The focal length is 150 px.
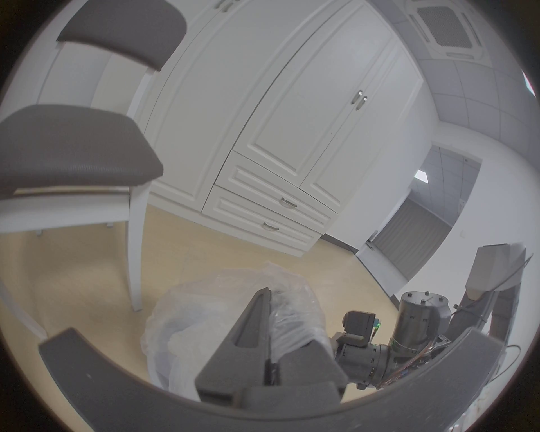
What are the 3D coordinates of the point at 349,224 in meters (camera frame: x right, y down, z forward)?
(1.093, 0.102, 1.840)

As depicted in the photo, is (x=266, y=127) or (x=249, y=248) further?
(x=249, y=248)

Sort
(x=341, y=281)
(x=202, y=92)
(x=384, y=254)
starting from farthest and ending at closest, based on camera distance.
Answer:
(x=384, y=254) > (x=341, y=281) > (x=202, y=92)

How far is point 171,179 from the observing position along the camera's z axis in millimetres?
602

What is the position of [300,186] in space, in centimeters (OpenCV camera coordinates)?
(16.5, -16.3, 77.5)

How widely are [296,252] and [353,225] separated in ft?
4.190

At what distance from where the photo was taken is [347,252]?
205.3 centimetres

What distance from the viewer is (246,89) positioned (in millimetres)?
479

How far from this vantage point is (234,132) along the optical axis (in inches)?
22.31

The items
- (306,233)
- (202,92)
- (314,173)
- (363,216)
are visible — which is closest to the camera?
(202,92)

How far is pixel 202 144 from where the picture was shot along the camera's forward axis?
0.560m

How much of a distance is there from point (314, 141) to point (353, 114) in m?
0.281

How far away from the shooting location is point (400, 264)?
4.255 m

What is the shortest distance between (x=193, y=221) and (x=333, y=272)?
121.8 centimetres

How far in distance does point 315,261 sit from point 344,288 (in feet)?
1.156

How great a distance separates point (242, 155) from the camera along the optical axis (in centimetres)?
62.3

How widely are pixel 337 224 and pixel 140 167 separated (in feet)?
6.418

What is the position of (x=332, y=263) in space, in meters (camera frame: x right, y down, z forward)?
(0.644, 0.481, 1.385)

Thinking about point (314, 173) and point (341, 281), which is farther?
point (341, 281)

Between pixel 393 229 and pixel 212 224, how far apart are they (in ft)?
22.415

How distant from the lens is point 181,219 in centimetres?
71.4

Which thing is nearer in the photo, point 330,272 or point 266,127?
point 266,127

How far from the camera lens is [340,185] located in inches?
32.78
